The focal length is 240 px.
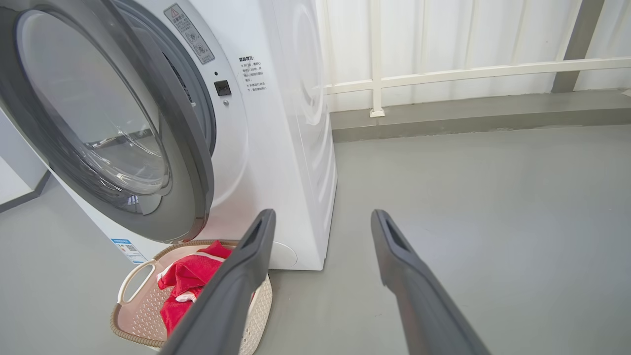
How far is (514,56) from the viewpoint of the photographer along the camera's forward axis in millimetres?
1039

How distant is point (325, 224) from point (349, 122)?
2.530 feet

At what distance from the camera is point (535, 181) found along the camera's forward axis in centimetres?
78.8

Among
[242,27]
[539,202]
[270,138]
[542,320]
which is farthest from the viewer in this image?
[539,202]

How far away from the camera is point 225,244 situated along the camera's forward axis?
583 mm

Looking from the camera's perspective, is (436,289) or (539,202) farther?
(539,202)

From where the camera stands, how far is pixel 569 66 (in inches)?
39.95

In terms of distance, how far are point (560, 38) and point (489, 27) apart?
312 mm

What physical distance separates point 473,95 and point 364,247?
114.8 centimetres

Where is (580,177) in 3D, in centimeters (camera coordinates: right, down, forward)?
(88.8, -6.5, 76.3)

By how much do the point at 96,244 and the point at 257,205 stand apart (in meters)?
0.837

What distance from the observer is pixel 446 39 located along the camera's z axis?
1085 millimetres

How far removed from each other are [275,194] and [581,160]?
1.115 metres

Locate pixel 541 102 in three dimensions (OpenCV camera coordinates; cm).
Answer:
(108.2, -44.6, 110.3)

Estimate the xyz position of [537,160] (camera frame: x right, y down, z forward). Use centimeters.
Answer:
(83.4, -13.5, 87.5)

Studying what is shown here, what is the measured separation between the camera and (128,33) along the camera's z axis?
22.8 cm

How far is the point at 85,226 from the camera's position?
1.024 m

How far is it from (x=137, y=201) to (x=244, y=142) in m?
0.252

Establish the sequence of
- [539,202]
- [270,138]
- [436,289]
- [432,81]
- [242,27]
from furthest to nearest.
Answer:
[432,81]
[539,202]
[270,138]
[242,27]
[436,289]

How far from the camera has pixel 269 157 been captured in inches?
16.85

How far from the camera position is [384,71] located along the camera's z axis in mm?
1210

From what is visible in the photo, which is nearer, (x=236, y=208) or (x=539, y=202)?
(x=236, y=208)

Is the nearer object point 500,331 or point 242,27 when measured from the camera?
point 242,27
